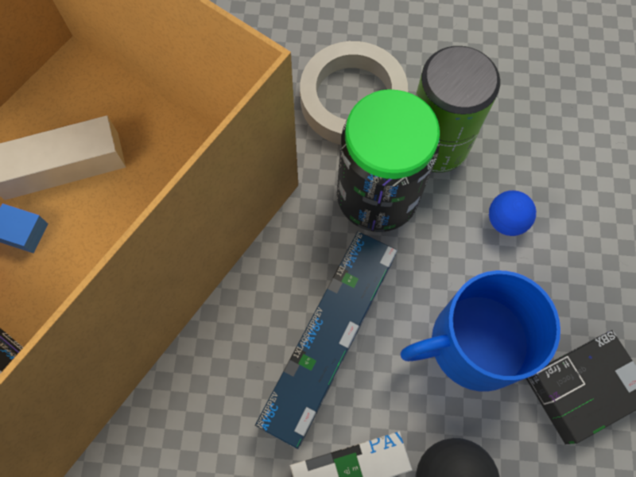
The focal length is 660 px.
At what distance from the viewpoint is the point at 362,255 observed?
0.58 meters

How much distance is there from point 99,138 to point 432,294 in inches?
13.54

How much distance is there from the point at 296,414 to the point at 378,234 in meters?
0.19

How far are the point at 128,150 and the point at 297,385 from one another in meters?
0.29

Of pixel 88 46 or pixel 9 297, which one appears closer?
pixel 9 297

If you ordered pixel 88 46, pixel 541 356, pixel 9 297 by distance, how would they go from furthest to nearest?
pixel 88 46 → pixel 9 297 → pixel 541 356

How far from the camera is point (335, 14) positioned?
0.71 meters

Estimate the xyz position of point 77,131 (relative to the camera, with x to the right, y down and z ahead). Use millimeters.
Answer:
(-227, -101, 621)

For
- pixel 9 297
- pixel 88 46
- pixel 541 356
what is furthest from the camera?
pixel 88 46

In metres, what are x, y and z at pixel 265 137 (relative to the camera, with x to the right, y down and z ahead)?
(-0.039, -0.076, 0.490)

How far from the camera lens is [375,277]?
575 mm

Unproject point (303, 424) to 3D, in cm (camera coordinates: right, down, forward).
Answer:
(-1.2, 15.1, 53.5)

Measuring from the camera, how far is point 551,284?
61.4cm

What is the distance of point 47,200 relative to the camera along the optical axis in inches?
25.04

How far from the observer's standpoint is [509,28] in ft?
2.32

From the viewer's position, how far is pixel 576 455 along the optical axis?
56.4 cm

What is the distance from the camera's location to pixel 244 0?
0.72 meters

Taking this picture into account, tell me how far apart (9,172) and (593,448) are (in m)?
0.58

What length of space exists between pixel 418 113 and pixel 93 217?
32.5 cm

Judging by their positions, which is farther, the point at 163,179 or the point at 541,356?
the point at 163,179

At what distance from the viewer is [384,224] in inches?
23.80

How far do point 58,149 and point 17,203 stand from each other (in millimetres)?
72
